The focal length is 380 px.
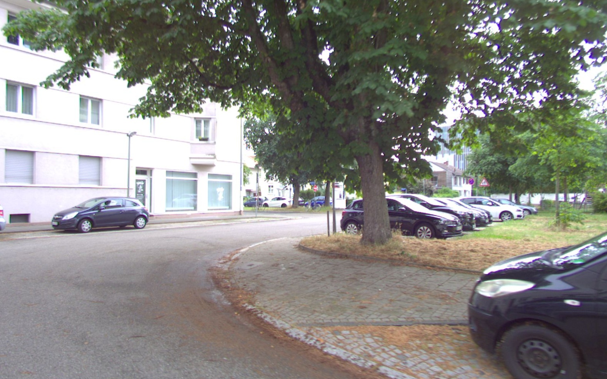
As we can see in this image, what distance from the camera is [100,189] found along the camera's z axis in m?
19.4

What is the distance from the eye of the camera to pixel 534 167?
26019 mm

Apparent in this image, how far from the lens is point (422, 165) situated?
897 centimetres

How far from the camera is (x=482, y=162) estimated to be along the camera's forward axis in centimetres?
3255

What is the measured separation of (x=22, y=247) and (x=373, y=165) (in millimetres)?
9970

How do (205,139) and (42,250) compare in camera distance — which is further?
(205,139)

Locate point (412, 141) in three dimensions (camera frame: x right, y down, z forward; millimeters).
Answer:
(2511, -1076, 9070)

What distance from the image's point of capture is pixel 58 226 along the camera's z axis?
14.9 metres

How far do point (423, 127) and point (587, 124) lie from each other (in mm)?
3500

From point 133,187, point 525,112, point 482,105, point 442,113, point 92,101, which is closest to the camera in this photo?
point 442,113

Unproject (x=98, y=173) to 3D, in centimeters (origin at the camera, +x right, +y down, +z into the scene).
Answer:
(-1075, -81, 1942)

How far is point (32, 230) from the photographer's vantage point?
15.2m

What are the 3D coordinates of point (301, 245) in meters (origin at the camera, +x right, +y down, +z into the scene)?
(-0.05, 1.47, 10.38)

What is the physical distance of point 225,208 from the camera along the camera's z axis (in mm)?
26957

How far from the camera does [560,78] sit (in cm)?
886

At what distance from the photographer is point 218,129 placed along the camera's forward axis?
2619 centimetres

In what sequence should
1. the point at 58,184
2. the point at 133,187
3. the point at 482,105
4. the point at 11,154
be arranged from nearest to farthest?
the point at 482,105 → the point at 11,154 → the point at 58,184 → the point at 133,187

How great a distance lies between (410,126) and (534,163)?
21.3 metres

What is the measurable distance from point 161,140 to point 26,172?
739 centimetres

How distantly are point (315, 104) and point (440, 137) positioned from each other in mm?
3126

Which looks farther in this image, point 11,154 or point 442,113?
point 11,154

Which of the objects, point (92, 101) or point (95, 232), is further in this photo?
point (92, 101)

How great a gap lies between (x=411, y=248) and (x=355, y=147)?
244cm
